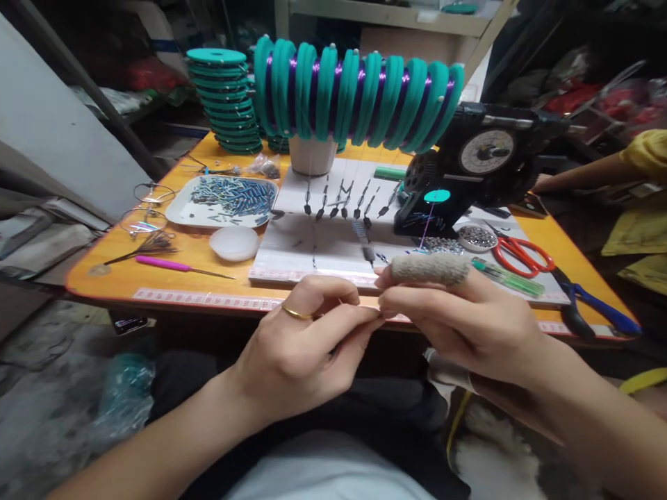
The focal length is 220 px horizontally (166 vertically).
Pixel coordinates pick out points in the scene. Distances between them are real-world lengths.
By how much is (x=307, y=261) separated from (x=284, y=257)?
2.9cm

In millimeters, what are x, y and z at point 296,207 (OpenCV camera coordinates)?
(-54, -83, 326)

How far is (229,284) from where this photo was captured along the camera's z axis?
0.252m

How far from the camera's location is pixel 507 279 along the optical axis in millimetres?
283

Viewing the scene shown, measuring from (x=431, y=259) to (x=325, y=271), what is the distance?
0.152 m

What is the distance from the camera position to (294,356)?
0.368ft

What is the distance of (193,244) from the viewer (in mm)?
277

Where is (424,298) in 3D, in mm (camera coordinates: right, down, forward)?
(45, 31, 111)

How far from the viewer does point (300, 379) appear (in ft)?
0.374

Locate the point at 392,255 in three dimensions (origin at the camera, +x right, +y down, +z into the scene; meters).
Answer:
(0.075, 0.009, 0.287)

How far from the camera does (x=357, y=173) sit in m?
0.395

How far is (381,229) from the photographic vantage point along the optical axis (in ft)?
1.041

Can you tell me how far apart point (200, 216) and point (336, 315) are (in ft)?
0.935

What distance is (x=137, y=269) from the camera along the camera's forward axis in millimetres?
251

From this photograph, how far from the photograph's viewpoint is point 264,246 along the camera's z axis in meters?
0.270

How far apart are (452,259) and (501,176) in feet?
0.645

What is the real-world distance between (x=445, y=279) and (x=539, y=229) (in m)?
0.422

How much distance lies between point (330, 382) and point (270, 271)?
153 mm
